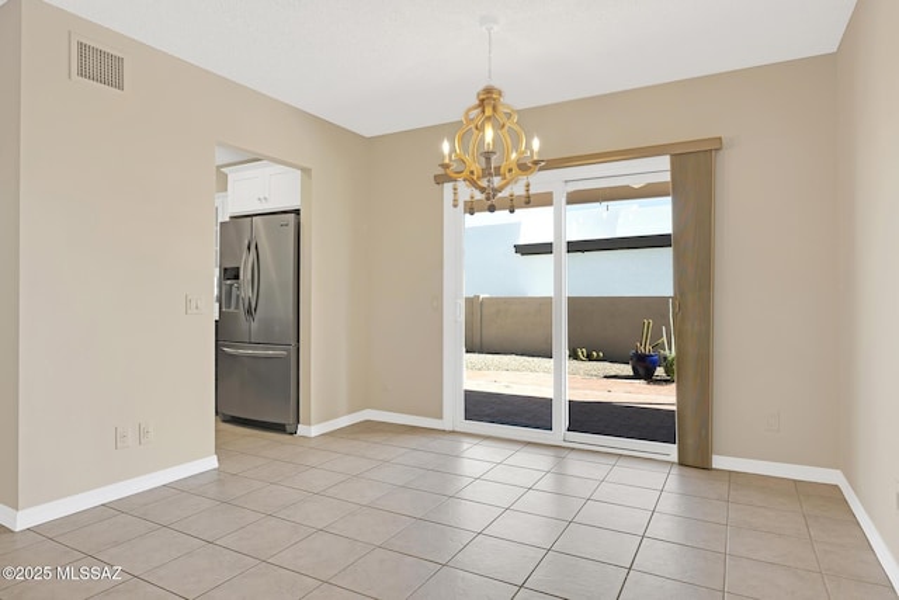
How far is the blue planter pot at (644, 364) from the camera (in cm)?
423.8
